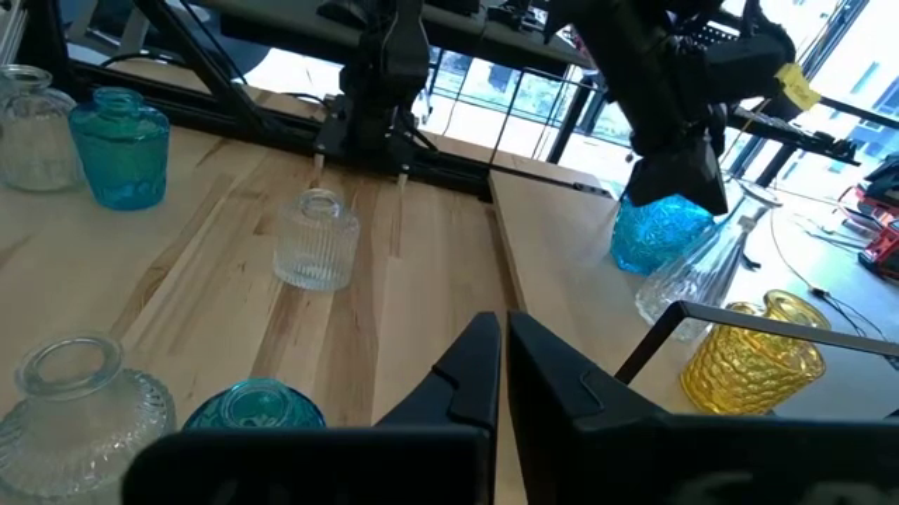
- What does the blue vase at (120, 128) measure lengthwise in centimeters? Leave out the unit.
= 10.3
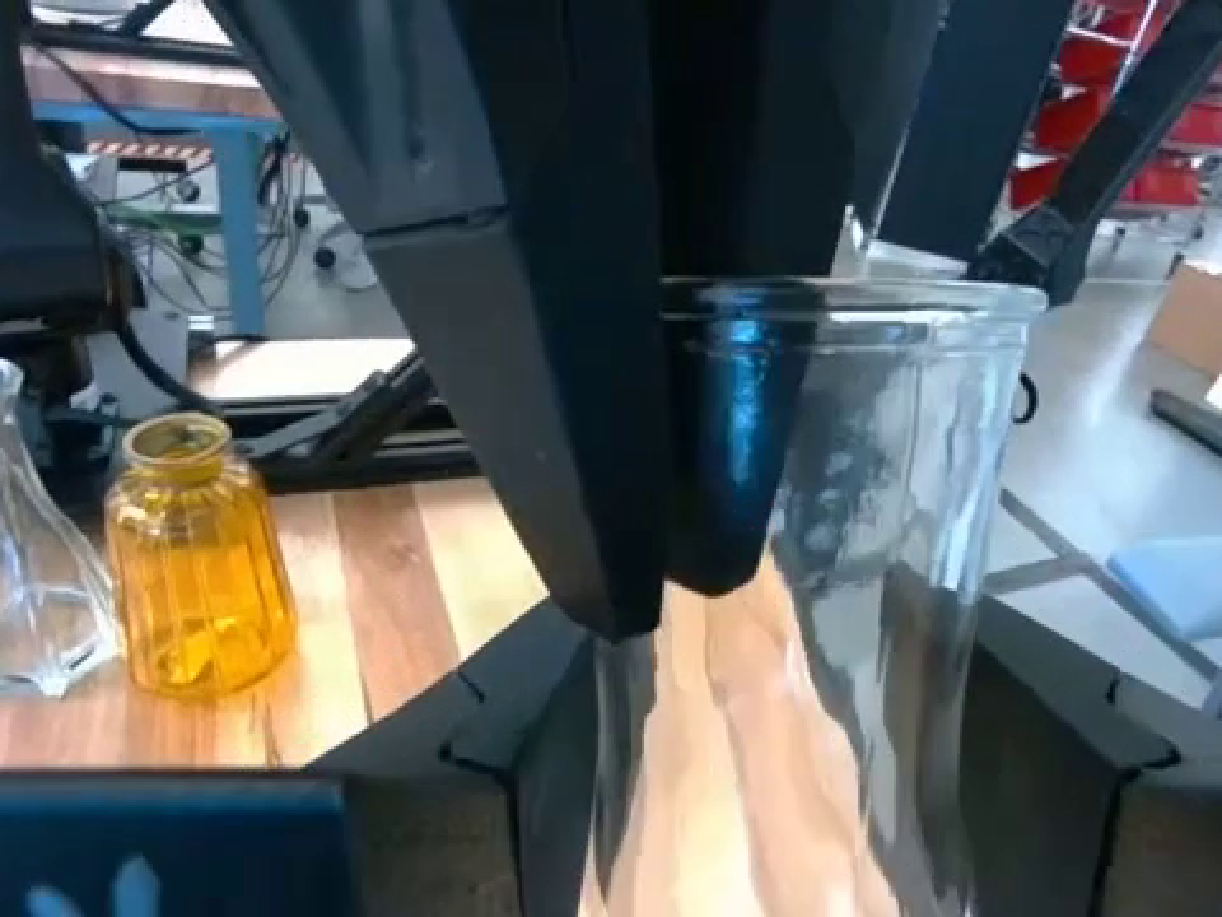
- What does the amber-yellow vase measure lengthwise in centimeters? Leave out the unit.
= 11.7
